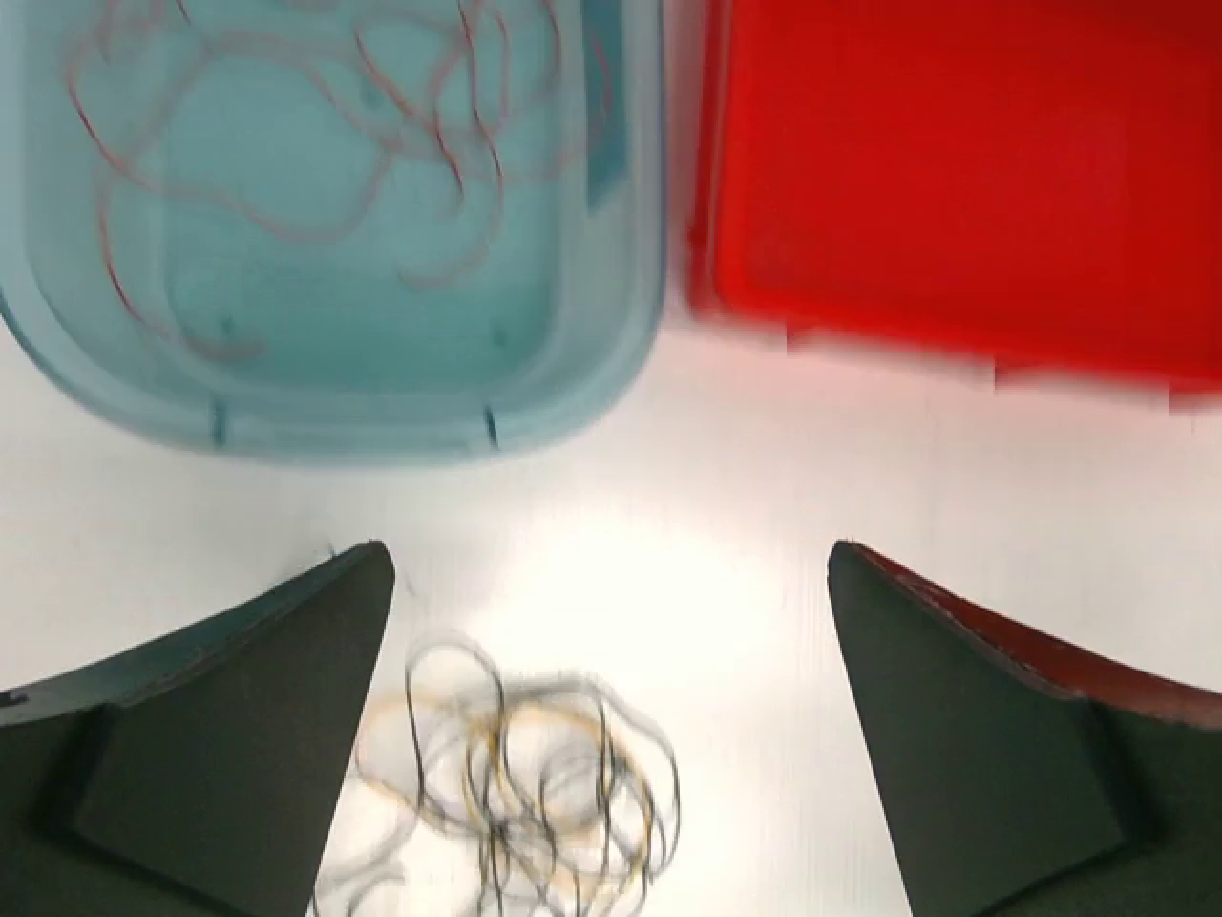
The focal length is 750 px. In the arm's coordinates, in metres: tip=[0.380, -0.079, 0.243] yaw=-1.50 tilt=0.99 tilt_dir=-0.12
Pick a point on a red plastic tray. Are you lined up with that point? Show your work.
Red plastic tray: at (978, 176)
Spot straight below the gripper: (460, 539)
Error right in the image ≈ 0.319 m
Error up in the image ≈ 0.224 m
Image right, in the arm's axes = (cos(yaw), sin(yaw)) = (cos(-1.50), sin(-1.50)) = (0.071, -0.997)
Image up, in the arm's axes = (-sin(yaw), cos(yaw)) = (0.997, 0.071)
Move = error right * image right + error up * image up = 0.319 * (0.071, -0.997) + 0.224 * (0.997, 0.071) = (0.246, -0.302) m
Goal = tip + move = (0.380, -0.079) + (0.246, -0.302) = (0.626, -0.381) m
Length of the move = sqrt(0.246^2 + (-0.302)^2) = 0.390 m
Lined up (within 0.02 m)? 0.390 >= 0.02, so no
